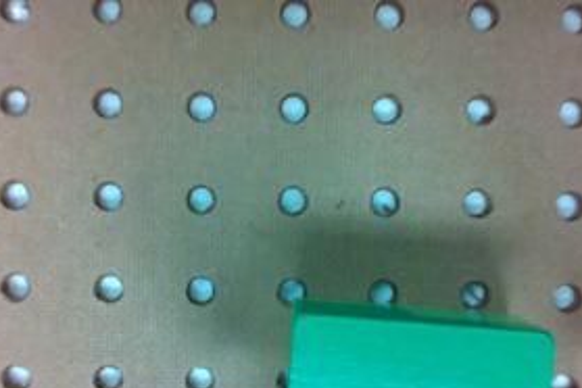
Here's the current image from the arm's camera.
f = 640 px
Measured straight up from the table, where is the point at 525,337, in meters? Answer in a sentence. It's 0.032 meters up.
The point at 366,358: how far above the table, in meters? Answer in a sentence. Its height is 0.032 meters.
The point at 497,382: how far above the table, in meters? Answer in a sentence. It's 0.032 meters up.
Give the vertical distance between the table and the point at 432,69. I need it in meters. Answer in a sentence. It's 0.000 meters up.
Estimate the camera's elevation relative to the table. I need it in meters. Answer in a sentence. The camera is at 0.175 meters.
